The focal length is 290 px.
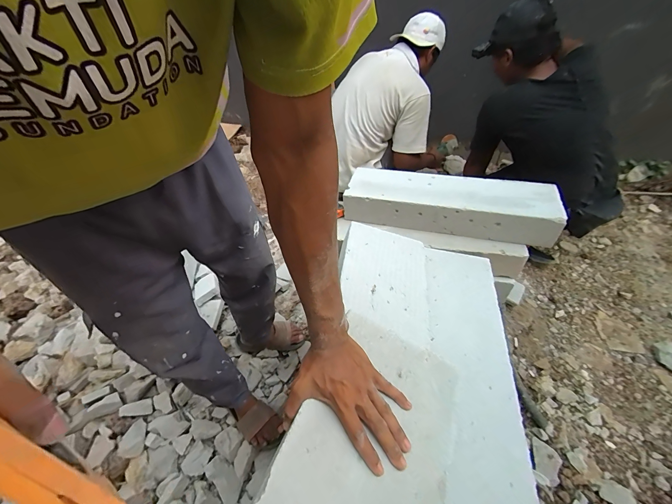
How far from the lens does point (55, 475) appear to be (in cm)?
16.6

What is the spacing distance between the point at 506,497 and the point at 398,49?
4.222 ft

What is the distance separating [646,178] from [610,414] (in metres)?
1.541

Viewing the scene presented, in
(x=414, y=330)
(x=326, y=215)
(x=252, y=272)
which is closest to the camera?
(x=326, y=215)

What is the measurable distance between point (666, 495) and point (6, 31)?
138.2 centimetres

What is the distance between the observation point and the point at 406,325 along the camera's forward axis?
1.955ft

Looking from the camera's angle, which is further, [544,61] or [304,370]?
[544,61]

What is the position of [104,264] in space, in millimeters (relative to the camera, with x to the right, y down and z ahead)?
(-336, 19, 424)

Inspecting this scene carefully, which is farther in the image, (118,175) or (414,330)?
(414,330)

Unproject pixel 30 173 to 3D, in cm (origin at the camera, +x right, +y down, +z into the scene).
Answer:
(-19.4, -5.0, 18.5)

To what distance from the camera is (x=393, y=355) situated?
43.6cm

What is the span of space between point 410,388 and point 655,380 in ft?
3.722

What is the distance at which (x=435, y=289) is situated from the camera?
72.3cm

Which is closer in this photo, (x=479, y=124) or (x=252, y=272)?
(x=252, y=272)

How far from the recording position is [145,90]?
18.0 centimetres

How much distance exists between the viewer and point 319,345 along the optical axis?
37.7 centimetres

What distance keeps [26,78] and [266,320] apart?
0.835m

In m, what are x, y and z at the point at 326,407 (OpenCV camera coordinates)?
(-0.012, 0.199, 0.371)

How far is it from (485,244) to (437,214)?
16.5 cm

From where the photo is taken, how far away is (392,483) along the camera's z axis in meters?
0.340

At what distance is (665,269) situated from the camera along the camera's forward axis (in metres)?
1.286

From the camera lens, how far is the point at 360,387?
37.1 centimetres

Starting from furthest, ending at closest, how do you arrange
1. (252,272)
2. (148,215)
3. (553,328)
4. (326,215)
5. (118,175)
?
1. (553,328)
2. (252,272)
3. (148,215)
4. (326,215)
5. (118,175)
